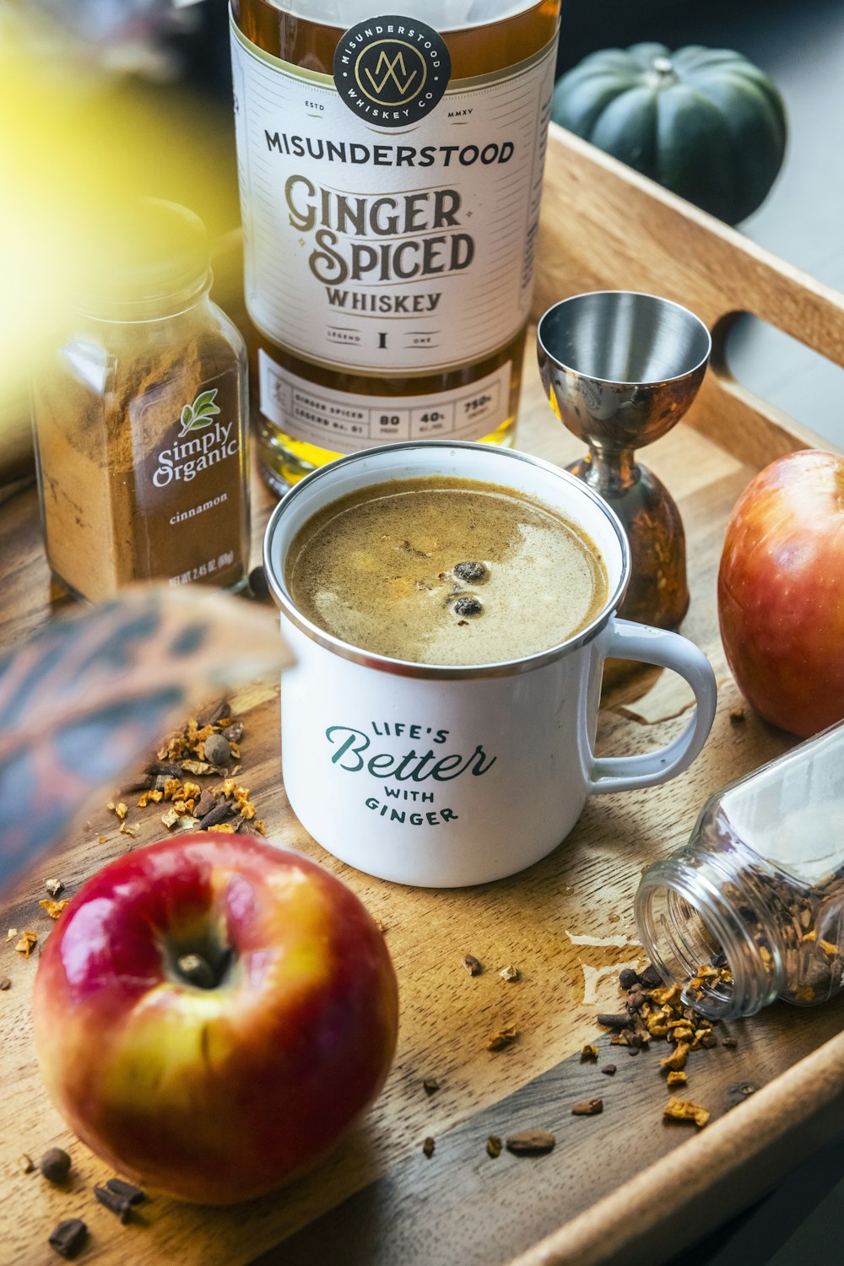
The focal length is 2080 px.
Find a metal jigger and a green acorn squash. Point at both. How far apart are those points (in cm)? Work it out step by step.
Metal jigger: at (625, 412), depth ≈ 55.5 cm
Green acorn squash: at (682, 121), depth ≈ 83.1 cm
Difference across the image ≈ 15.3 cm
Depth difference = 83.1 − 55.5 = 27.6 cm
Straight-line distance = √(difference across the image² + depth difference²) = √(15.3² + 27.6²) = 31.6 cm
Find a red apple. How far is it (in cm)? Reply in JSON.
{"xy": [222, 1030], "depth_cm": 42.5}
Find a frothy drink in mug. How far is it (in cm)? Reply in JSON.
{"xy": [454, 657], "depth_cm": 50.2}
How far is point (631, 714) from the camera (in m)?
0.577
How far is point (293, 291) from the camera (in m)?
0.592
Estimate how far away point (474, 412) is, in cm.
62.3
